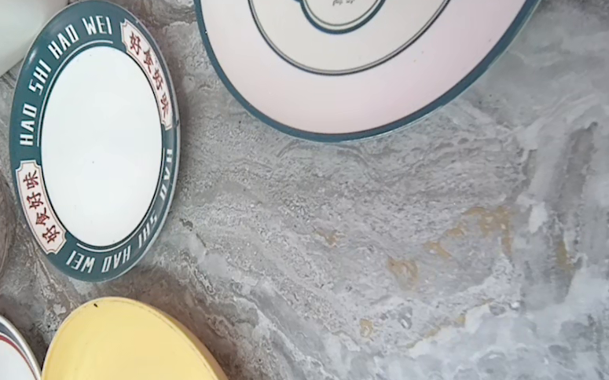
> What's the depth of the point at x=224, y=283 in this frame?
12.6 in
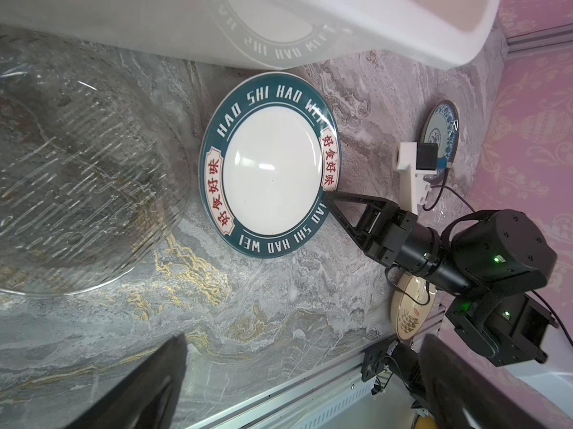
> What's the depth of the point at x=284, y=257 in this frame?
12.4 in
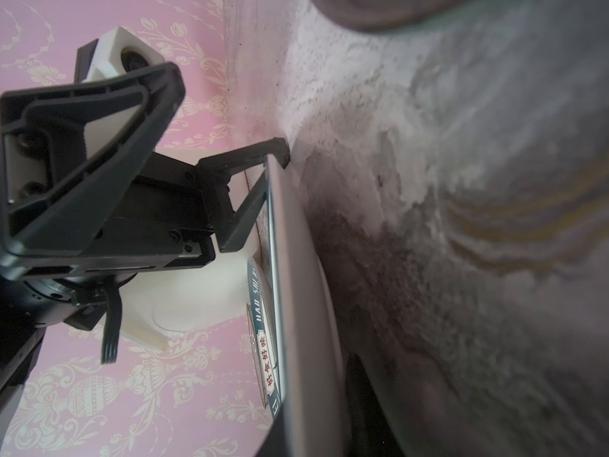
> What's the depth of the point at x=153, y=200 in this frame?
6.5 in
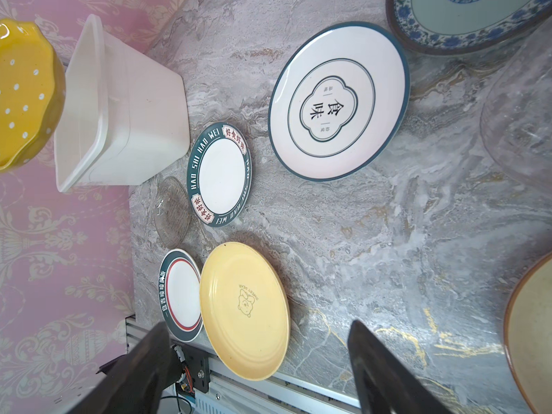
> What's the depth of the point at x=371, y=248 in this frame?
11.3 in
